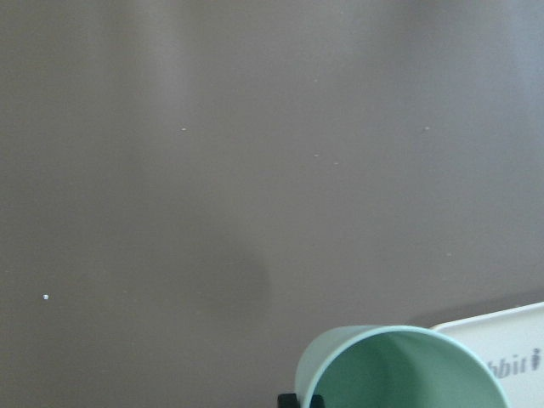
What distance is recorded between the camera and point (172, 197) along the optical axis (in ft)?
0.943

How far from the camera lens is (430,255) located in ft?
0.989

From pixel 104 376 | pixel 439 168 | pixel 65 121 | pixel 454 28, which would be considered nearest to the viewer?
pixel 104 376

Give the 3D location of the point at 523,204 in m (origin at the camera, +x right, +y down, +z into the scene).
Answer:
(0.202, -0.002, 0.317)

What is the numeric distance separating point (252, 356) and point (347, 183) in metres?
0.144

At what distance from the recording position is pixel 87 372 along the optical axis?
262 mm

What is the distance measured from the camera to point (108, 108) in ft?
0.961

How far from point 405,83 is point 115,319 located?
28.5 cm

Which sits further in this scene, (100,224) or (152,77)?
(152,77)

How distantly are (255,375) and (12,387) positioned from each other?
0.159 meters

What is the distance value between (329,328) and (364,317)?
2.7 cm

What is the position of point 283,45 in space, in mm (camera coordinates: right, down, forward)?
(9, -129, 317)

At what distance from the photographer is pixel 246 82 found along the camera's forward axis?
308 mm

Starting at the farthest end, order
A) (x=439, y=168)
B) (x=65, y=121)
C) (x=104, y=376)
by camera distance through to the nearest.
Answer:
(x=439, y=168), (x=65, y=121), (x=104, y=376)

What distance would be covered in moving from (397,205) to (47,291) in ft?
0.849

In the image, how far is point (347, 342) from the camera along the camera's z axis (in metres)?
0.184

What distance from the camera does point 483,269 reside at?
0.304 metres

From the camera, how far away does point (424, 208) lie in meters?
0.307

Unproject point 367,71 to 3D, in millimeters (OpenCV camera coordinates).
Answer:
(77, -109, 322)

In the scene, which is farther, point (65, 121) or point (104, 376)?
point (65, 121)

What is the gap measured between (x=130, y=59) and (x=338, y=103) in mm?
164

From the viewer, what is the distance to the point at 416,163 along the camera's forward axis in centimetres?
31.3

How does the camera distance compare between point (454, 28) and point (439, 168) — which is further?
point (454, 28)
